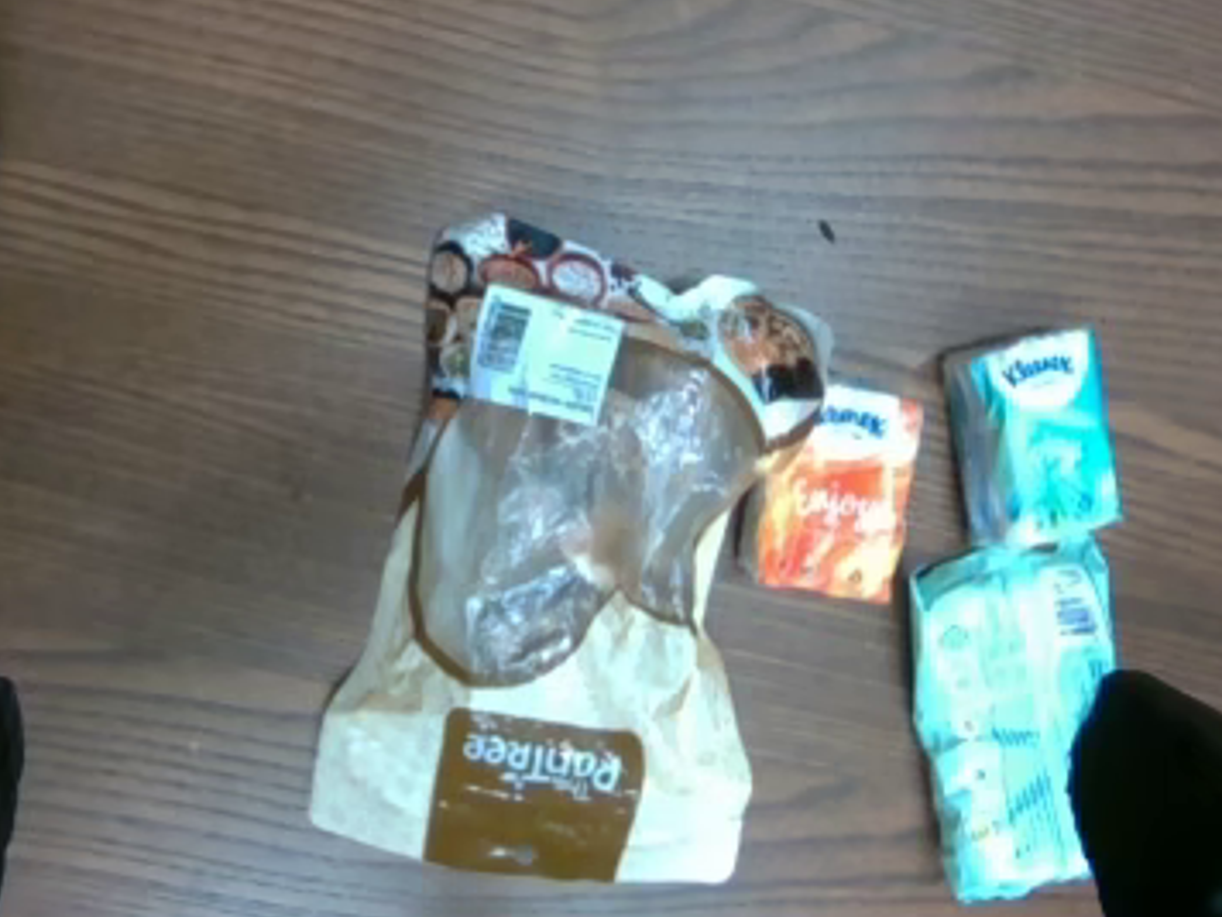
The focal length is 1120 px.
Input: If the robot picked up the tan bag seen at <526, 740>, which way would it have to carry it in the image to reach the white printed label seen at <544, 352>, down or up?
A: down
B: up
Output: B: up
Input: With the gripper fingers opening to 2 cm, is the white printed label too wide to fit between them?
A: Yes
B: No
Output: A: Yes
